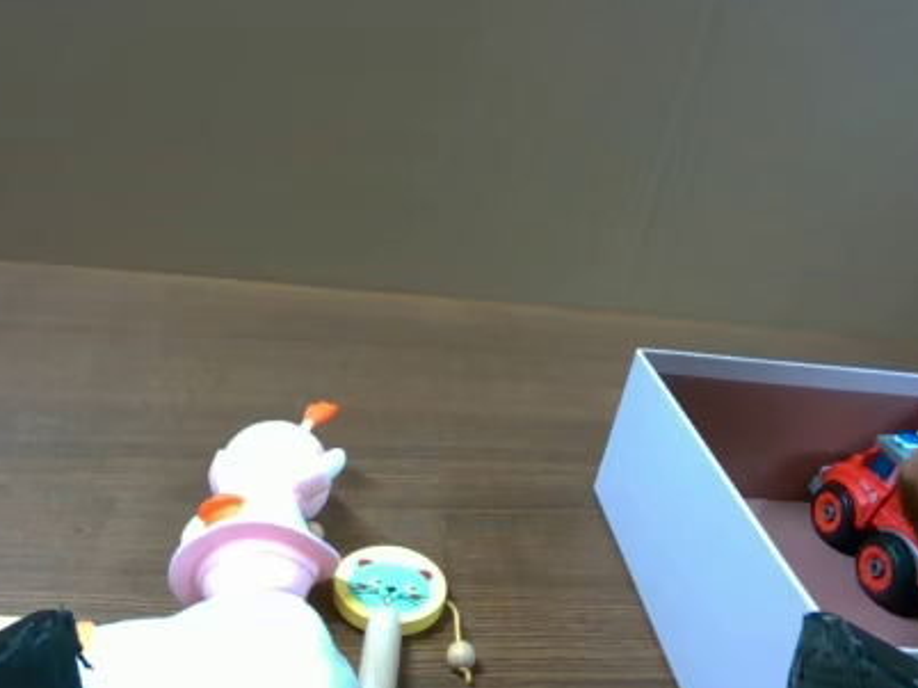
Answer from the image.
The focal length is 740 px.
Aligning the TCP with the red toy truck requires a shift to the right.
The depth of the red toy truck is 38.4 cm.
